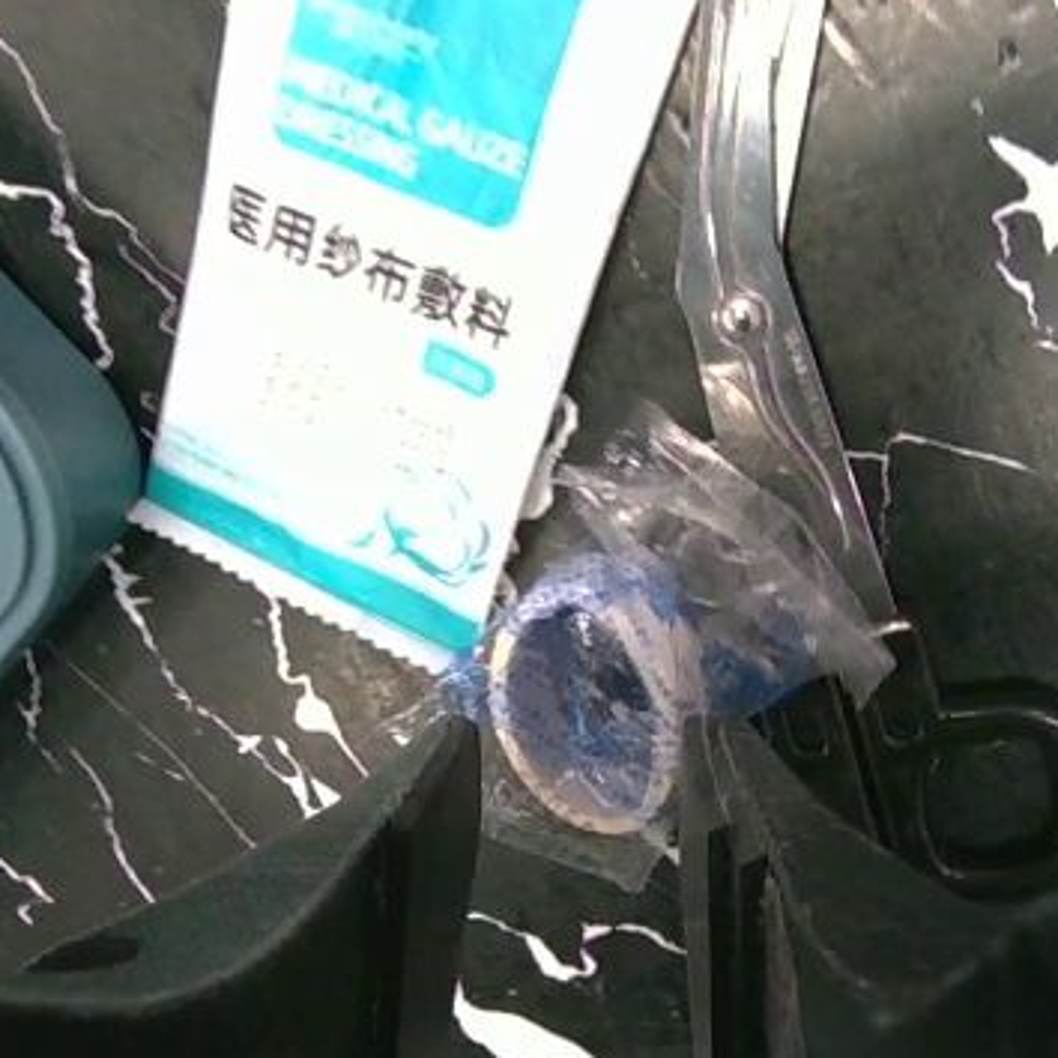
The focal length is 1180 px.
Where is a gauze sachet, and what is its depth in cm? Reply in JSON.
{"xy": [449, 55], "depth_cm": 14.7}
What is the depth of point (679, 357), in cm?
15.6
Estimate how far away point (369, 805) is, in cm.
10.9
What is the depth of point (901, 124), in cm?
13.9
